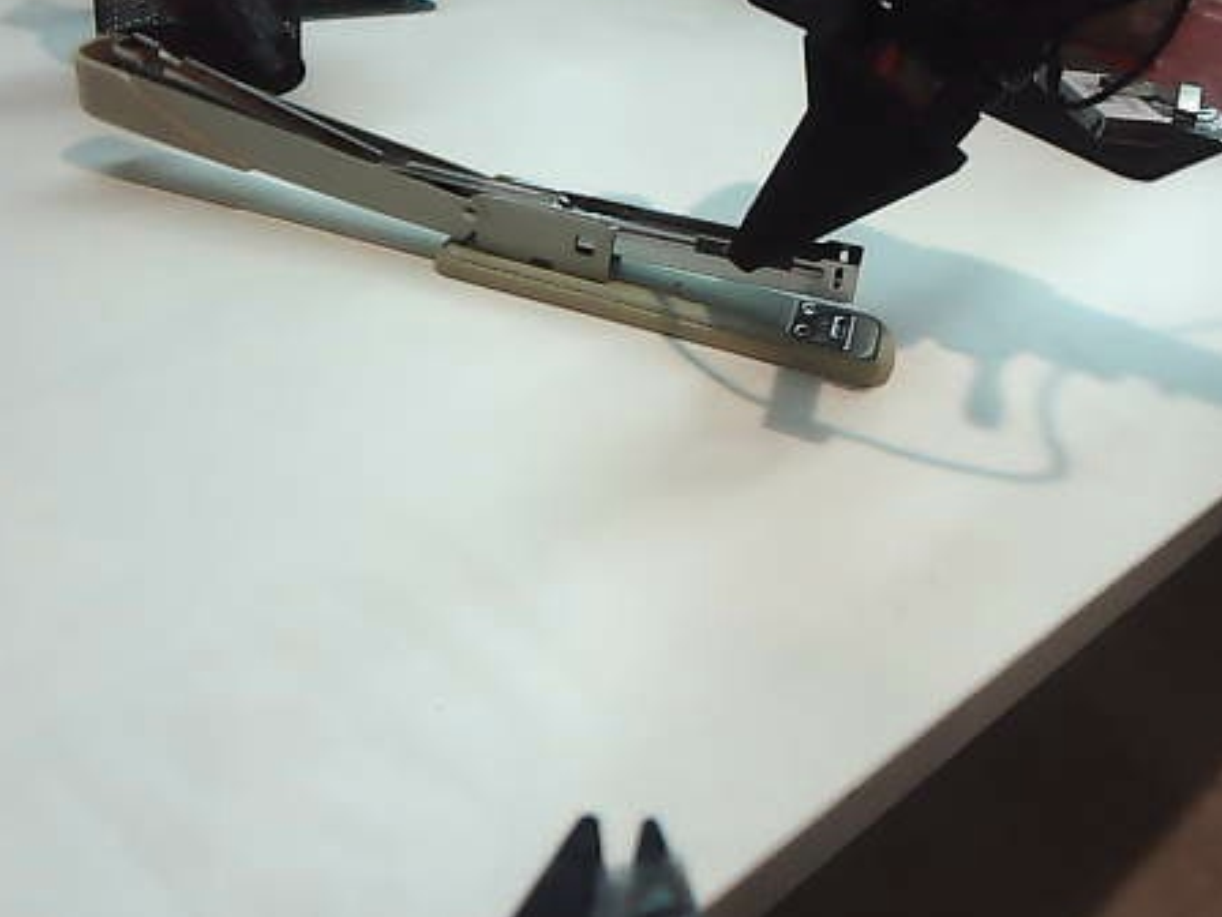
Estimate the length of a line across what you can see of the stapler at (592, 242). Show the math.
Real span ~ 29.3 cm
Endpoints: (81, 92), (889, 330)
Span in the image = sqrt((889 - 81)**2 + (330 - 92)**2) = 842 px
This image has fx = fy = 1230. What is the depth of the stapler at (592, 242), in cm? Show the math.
Distance = focal length * real span / span in the image = 1230 * 29.3 / 842 = 42.8 cm
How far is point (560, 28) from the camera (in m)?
0.657
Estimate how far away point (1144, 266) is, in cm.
54.3
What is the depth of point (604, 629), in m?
0.301
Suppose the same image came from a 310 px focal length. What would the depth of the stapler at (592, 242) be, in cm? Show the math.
Distance = focal length * real span / span in the image = 310 * 29.3 / 842 = 10.8 cm
